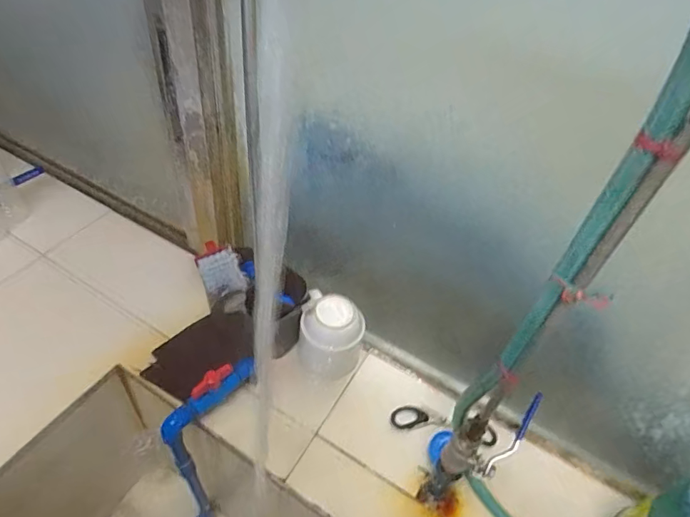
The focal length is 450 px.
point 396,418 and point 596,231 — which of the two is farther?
point 396,418

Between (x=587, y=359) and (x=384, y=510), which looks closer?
(x=587, y=359)

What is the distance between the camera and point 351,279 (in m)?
0.709

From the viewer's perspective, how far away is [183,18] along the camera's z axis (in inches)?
20.16

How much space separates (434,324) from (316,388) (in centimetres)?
20.0

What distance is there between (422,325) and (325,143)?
308mm

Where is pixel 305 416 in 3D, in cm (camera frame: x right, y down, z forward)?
(-5.9, 22.9, 65.4)

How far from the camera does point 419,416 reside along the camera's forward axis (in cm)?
66.9

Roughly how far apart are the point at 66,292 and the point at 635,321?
86.4cm

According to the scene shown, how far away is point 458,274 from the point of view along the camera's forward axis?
591 millimetres

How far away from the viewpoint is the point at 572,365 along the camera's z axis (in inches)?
21.62

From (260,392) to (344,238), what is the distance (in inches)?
10.13

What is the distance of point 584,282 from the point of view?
1.053 ft

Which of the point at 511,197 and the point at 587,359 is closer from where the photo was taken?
the point at 511,197

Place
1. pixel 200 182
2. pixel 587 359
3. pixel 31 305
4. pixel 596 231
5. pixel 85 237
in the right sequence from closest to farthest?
pixel 596 231
pixel 587 359
pixel 200 182
pixel 31 305
pixel 85 237

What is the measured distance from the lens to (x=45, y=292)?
78.9 cm

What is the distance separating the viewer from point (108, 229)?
87.4cm

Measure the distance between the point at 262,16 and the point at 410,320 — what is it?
0.455m

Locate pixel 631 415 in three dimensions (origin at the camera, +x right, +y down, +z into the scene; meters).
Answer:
(0.341, 0.189, 0.568)

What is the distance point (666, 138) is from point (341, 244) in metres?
0.458

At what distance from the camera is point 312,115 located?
54.3 centimetres

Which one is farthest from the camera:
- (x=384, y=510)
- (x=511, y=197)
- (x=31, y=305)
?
(x=31, y=305)

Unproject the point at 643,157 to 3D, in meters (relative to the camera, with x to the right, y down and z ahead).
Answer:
(0.164, -0.056, 0.264)
